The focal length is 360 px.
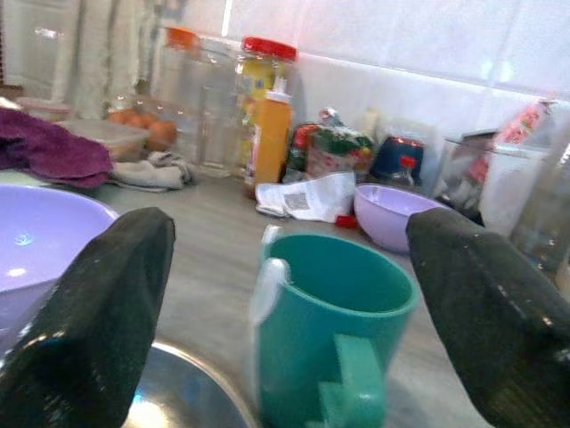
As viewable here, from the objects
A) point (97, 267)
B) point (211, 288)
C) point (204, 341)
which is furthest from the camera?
point (211, 288)

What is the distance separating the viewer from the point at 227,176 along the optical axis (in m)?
0.66

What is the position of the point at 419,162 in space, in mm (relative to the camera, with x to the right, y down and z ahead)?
(218, -72, 587)

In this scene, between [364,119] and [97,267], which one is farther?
[364,119]

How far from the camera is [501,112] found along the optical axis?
584 millimetres

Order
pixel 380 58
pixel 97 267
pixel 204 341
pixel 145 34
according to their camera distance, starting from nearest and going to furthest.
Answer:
pixel 97 267, pixel 204 341, pixel 380 58, pixel 145 34

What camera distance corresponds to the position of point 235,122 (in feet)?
2.21

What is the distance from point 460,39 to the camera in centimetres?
60.1

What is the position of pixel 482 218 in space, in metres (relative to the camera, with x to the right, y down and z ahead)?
(0.285, 0.016, 0.522)

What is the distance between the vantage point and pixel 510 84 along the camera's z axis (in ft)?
1.90

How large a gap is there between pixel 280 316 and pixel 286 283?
1.7 cm

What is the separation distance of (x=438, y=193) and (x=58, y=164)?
53.7 cm

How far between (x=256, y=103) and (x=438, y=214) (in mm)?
625

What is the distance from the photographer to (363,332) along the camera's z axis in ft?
0.52

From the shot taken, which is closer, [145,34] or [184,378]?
[184,378]

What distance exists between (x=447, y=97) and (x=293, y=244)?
1.726 ft

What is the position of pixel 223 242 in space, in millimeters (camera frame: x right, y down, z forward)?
(-70, 39, 404)

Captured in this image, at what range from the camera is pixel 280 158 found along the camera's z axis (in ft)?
1.85

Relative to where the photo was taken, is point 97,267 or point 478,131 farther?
point 478,131

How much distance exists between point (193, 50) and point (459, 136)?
1.876 feet

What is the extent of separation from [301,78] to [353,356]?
659 mm

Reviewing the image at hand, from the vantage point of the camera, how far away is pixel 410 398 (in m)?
0.24

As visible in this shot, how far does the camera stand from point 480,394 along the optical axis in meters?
0.07
